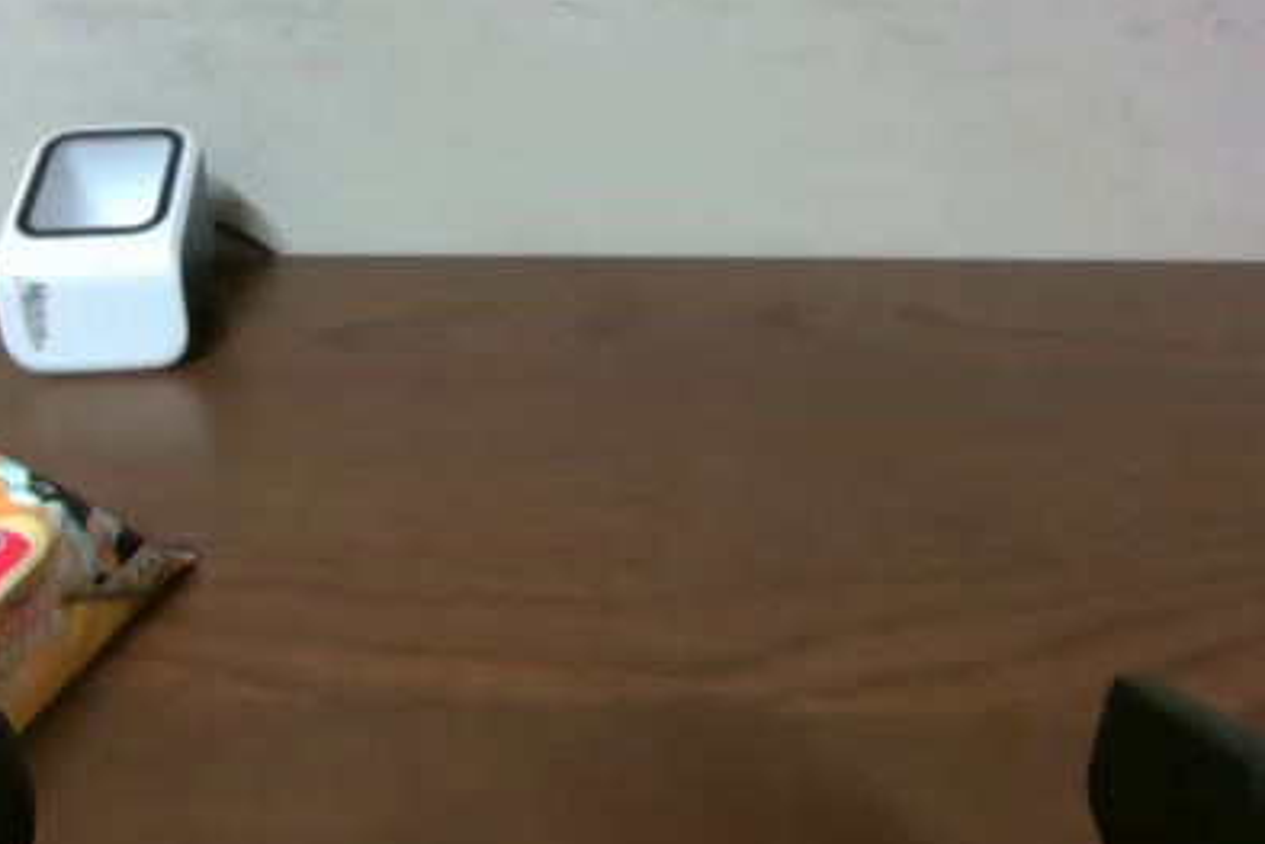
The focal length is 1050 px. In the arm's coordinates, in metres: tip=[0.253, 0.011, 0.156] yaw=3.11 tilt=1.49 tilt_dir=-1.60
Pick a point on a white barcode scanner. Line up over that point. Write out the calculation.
White barcode scanner: pixel (104, 251)
Spot straight below the gripper: below the image
Error right in the image ≈ -0.200 m
Error up in the image ≈ 0.373 m
Image right, in the arm's axes = (cos(yaw), sin(yaw)) = (cos(3.11), sin(3.11)) = (-1.000, 0.032)
Image up, in the arm's axes = (-sin(yaw), cos(yaw)) = (-0.032, -1.000)
Move = error right × image right + error up × image up = -0.200 × (-1.000, 0.032) + 0.373 × (-0.032, -1.000) = (0.188, -0.379) m
New position = tip + move = (0.253, 0.011) + (0.188, -0.379) = (0.441, -0.368) m
Distance to move = √(0.188² + (-0.379)²) = 0.423 m
Lined up to begin with (within 0.02 m)? 0.423 ≥ 0.02, so no
